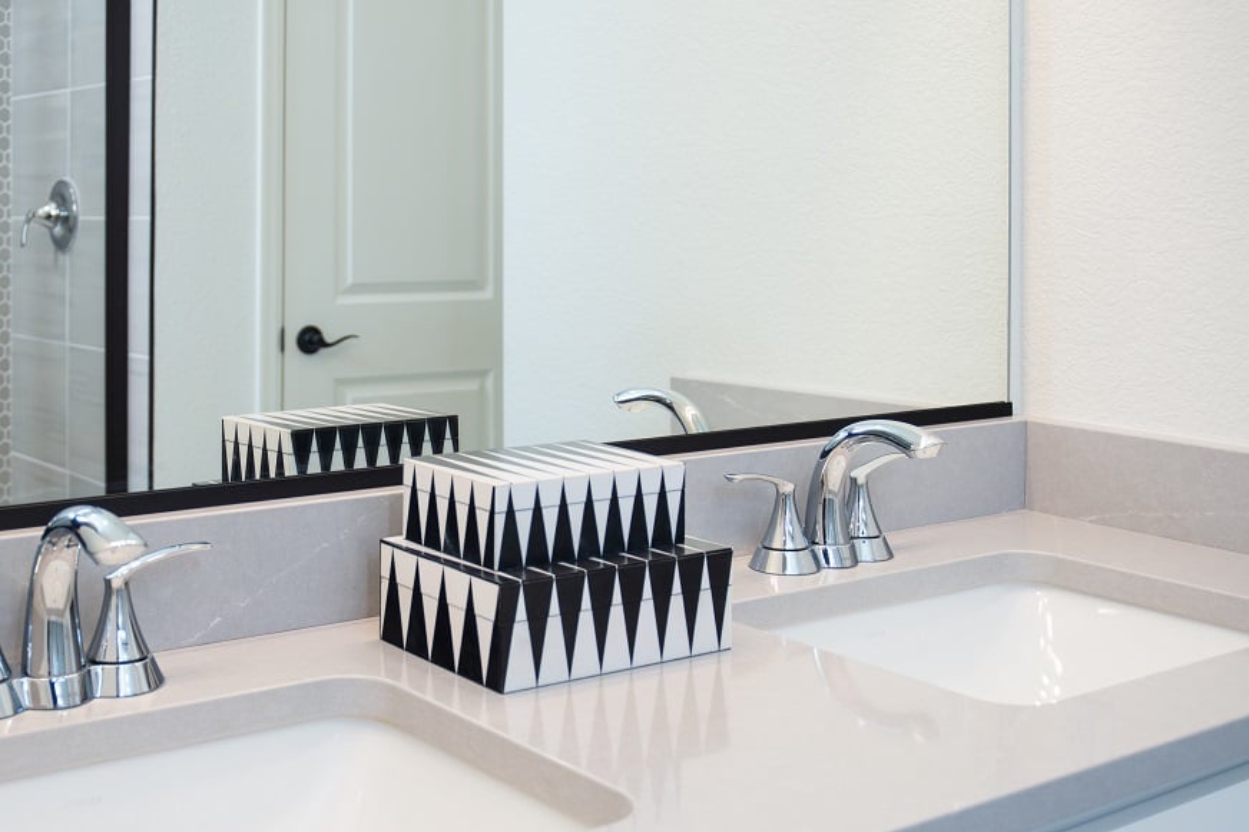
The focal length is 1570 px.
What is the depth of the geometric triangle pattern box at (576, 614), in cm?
122.6
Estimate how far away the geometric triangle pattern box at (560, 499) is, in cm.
125.3
